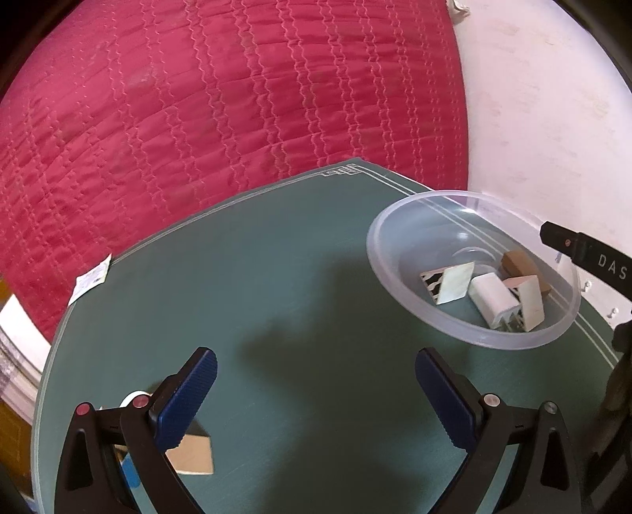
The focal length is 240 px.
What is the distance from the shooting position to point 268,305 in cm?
22.9

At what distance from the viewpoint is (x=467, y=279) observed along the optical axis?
173 millimetres

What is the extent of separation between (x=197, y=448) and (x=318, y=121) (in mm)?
612

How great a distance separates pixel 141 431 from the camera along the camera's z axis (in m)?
0.047

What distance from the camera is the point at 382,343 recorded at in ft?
0.578

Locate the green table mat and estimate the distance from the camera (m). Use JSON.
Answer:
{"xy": [300, 277], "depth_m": 0.250}

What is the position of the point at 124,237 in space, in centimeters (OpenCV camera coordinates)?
(-46.4, -9.7, 44.1)

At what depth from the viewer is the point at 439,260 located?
0.746 feet

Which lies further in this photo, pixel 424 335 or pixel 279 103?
pixel 279 103

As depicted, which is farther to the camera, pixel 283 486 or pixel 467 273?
pixel 467 273

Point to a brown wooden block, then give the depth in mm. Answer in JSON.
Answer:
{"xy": [521, 262], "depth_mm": 177}

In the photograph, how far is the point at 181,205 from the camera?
0.472 metres

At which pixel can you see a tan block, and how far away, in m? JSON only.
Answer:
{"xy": [194, 455], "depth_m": 0.120}

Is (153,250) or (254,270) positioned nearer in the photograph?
(254,270)

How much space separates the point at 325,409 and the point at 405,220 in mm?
209

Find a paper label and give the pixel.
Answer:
(89, 281)

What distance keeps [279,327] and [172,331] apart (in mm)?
126

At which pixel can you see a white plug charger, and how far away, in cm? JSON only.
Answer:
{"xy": [492, 299], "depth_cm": 15.3}

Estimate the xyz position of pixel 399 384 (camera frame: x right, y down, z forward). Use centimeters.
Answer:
(5.5, 7.2, 14.9)

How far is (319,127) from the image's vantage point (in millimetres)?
495

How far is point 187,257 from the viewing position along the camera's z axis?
336 millimetres

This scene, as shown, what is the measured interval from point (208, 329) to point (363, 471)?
0.186 meters

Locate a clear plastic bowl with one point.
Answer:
(474,341)
